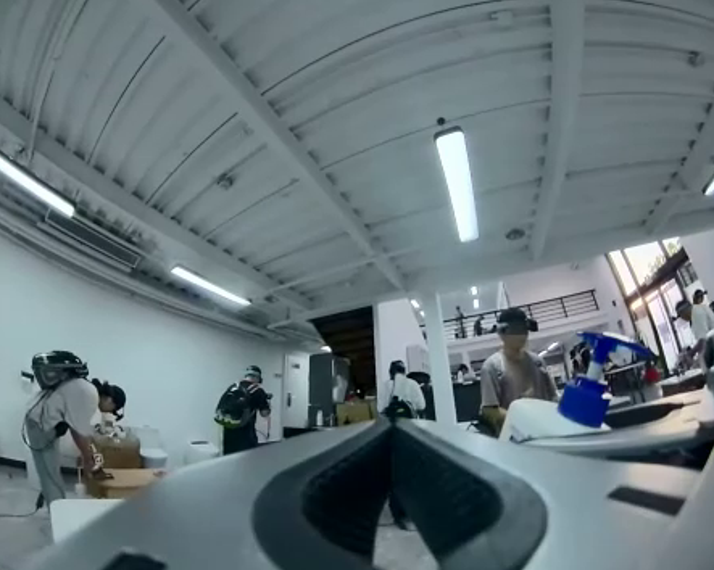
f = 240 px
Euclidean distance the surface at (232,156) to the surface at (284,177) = 0.43 metres
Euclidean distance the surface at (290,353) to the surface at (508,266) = 4.53 metres
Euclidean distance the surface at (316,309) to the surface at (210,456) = 2.65 metres
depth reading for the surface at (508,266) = 2.76 metres
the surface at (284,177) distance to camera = 1.89 metres
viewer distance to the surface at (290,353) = 5.16 metres
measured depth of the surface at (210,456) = 2.64 metres
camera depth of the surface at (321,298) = 3.88 metres
